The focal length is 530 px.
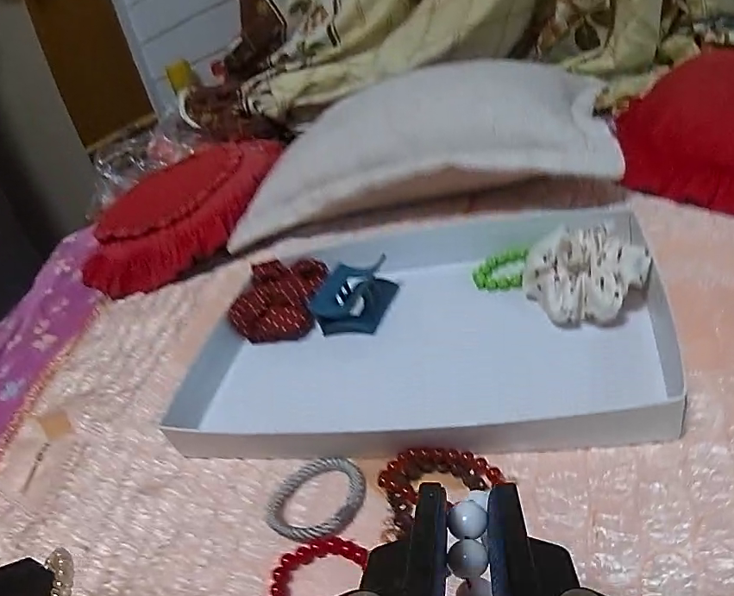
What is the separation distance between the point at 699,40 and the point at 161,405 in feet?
3.462

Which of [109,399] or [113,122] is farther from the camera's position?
[113,122]

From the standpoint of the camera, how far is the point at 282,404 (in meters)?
0.373

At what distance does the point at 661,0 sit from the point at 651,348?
843mm

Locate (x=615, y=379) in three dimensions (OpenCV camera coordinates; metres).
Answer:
(0.147, 0.047, 0.289)

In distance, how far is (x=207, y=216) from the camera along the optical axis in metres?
0.617

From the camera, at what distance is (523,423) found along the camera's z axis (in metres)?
0.256

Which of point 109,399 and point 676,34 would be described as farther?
point 676,34

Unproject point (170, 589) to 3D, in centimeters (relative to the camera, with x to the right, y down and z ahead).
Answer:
(-12.6, 16.9, 27.2)

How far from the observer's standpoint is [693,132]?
0.430m

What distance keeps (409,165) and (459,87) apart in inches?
4.53

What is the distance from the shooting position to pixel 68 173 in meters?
1.612

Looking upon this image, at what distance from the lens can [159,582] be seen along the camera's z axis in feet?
0.912

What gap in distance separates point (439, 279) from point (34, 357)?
0.579m

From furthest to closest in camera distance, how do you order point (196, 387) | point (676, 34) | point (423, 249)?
point (676, 34) → point (423, 249) → point (196, 387)

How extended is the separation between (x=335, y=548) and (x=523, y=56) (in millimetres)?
928

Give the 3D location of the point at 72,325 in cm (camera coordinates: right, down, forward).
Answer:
(-42.0, 2.6, 67.4)

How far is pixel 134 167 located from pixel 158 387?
2.541ft

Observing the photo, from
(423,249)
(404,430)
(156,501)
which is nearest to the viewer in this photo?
(404,430)

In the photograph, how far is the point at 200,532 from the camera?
0.988ft

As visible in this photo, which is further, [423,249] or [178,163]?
[178,163]

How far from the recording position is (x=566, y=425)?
250 millimetres

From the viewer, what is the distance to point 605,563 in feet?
0.666
